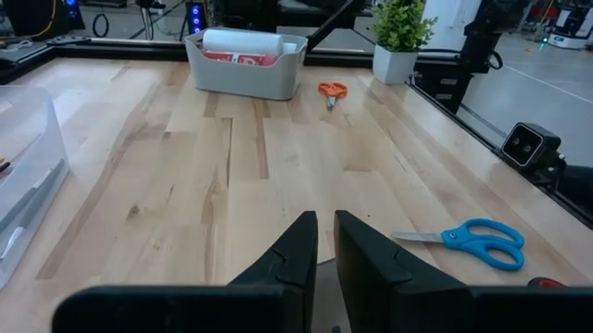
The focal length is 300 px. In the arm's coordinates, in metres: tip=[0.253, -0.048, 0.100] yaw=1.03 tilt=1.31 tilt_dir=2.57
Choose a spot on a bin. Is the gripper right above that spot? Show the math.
Bin: at (246, 79)
Spot straight below the gripper: below the picture
Error right in the picture ≈ -0.090 m
Error up in the picture ≈ 0.417 m
Picture right, in the arm's axes = (cos(yaw), sin(yaw)) = (cos(1.03), sin(1.03)) = (0.515, 0.857)
Picture up, in the arm's axes = (-sin(yaw), cos(yaw)) = (-0.857, 0.515)
Move = error right * picture right + error up * picture up = -0.090 * (0.515, 0.857) + 0.417 * (-0.857, 0.515) = (-0.404, 0.138) m
Target = tip + move = (0.253, -0.048) + (-0.404, 0.138) = (-0.151, 0.090) m
Distance to move = sqrt((-0.404)^2 + 0.138^2) = 0.427 m
Lined up (within 0.02 m)? 0.427 >= 0.02, so no
